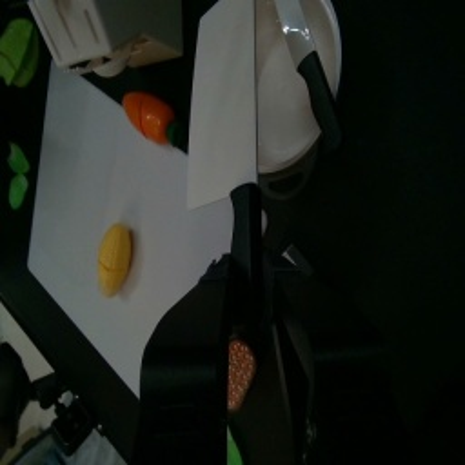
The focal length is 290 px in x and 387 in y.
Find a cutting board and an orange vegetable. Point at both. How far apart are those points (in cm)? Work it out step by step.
Cutting board: at (95, 171), depth ~ 39.6 cm
Orange vegetable: at (148, 113), depth ~ 30.9 cm
Gap across the image ~ 10.5 cm
Depth gap = 39.6 - 30.9 = 8.7 cm
Distance = sqrt(gap across the image**2 + depth gap**2) = sqrt(10.5**2 + 8.7**2) = 13.6 cm
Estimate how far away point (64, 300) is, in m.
0.473
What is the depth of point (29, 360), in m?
0.594
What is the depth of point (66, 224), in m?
0.442
